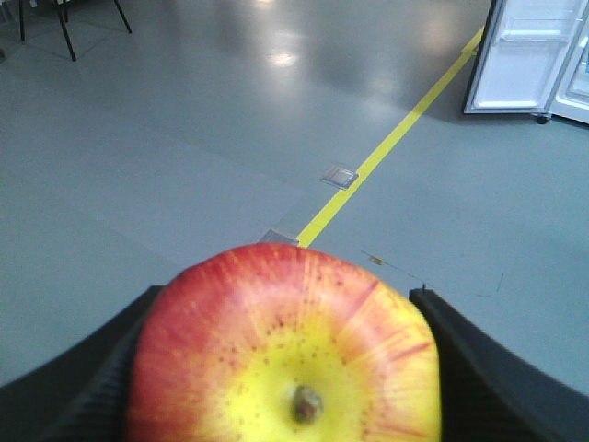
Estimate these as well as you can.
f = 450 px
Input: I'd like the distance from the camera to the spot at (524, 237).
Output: 1.60 m.
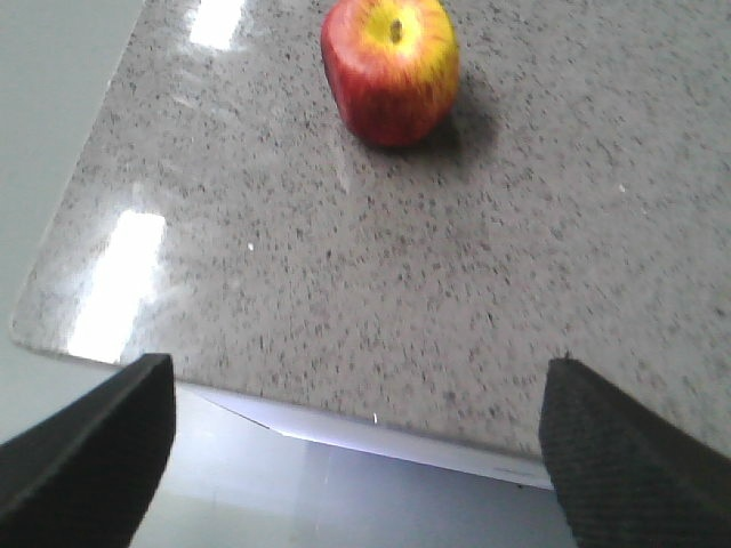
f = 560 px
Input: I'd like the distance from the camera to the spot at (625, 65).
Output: 0.34 m.
